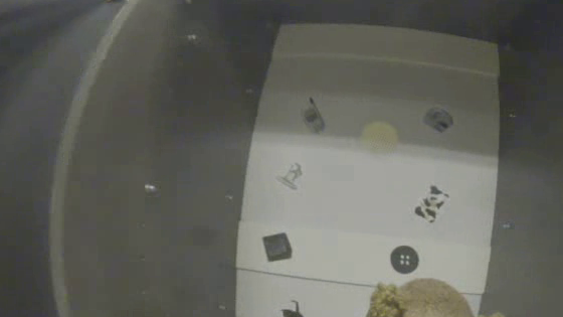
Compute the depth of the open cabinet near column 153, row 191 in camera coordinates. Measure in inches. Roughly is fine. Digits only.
11

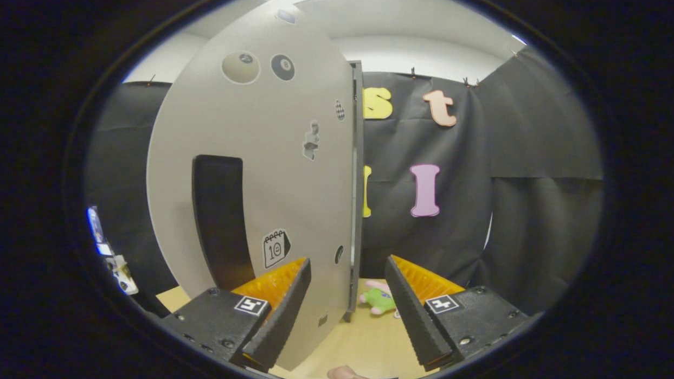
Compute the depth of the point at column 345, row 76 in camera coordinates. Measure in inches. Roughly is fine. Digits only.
13

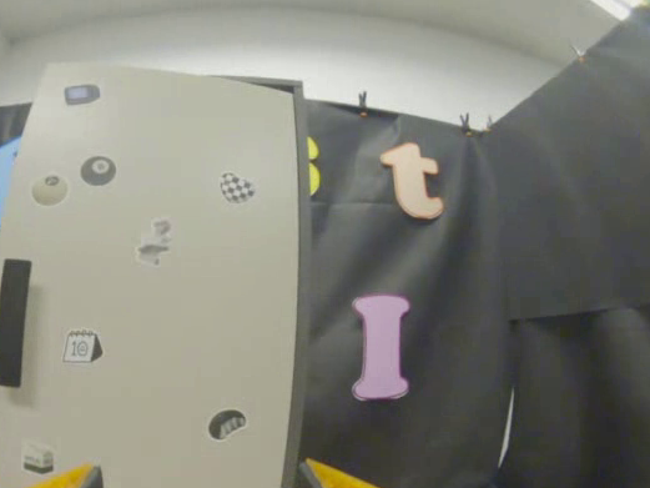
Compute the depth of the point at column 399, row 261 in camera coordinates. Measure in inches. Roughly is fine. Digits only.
45

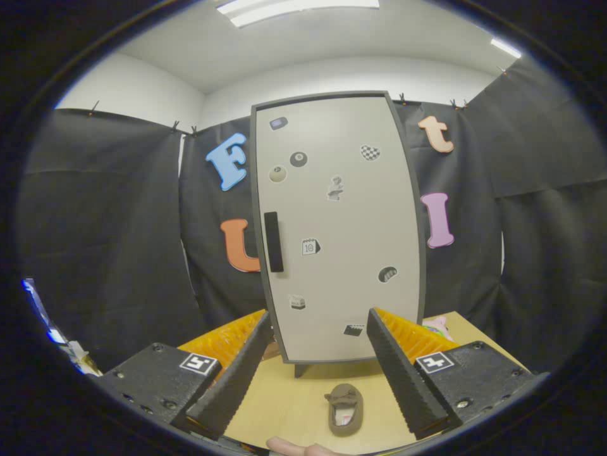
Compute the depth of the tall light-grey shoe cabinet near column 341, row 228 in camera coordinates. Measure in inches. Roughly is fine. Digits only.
15

